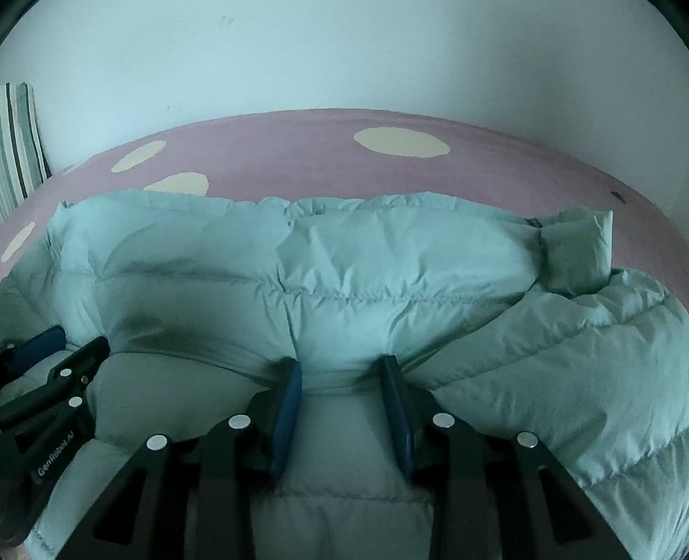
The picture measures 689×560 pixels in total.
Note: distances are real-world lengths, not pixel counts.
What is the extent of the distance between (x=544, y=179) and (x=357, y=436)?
362 millimetres

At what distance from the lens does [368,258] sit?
0.423 ft

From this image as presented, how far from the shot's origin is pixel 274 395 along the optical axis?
3.32 inches

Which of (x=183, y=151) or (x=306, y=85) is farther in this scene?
(x=306, y=85)

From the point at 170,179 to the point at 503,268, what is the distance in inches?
12.70

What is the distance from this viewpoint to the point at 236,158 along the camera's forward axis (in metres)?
0.283

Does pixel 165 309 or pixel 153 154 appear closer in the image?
pixel 165 309

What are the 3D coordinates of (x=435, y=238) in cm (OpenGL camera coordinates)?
(4.5, 2.1, -13.5)

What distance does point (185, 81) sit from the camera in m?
0.382

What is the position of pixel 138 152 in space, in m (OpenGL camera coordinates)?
(-0.364, 0.234, -0.371)

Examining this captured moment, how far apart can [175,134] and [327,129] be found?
0.301m

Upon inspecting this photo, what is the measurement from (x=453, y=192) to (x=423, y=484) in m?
0.223

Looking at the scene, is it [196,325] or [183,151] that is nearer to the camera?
[196,325]

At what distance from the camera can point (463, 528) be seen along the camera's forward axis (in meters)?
0.036

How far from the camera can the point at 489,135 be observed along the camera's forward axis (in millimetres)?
374

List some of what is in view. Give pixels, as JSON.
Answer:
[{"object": "white wall", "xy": [339, 46]}]

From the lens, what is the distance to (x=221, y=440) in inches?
2.44

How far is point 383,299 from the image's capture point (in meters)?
0.122
